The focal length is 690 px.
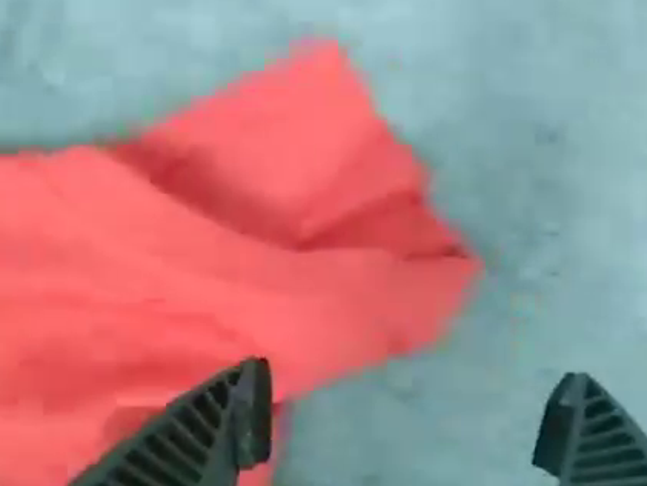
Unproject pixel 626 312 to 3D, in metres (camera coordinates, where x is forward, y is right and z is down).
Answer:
(0.301, 0.132, 0.031)

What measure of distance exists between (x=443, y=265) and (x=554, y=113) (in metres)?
0.08

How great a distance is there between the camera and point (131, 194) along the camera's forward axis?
0.25 metres

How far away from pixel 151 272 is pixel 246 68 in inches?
3.28

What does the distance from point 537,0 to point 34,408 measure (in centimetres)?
25.1

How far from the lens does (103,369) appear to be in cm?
24.6

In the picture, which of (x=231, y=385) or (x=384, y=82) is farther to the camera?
(x=384, y=82)

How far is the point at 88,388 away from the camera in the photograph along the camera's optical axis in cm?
24.4

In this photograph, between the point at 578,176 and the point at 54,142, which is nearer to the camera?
the point at 54,142

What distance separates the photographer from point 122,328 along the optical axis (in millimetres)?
248

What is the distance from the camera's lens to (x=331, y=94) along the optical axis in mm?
268

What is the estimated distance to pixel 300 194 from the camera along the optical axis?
0.26 metres

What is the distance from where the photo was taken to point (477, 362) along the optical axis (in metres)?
0.28

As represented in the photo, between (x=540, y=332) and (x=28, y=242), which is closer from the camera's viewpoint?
(x=28, y=242)

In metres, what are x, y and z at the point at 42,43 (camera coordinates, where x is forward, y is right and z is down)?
(0.242, -0.097, -0.068)

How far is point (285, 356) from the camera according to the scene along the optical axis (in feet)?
0.86

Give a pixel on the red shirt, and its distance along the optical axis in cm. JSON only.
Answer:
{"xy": [54, 285], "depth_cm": 24.2}

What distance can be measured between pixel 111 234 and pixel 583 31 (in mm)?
210
